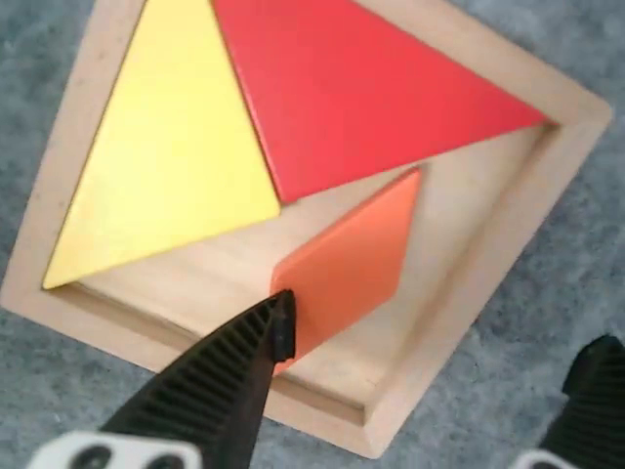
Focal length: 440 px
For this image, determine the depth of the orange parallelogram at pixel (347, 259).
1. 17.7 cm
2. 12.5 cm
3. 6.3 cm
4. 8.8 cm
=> 2.
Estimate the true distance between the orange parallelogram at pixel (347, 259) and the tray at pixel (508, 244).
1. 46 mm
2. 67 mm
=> 1.
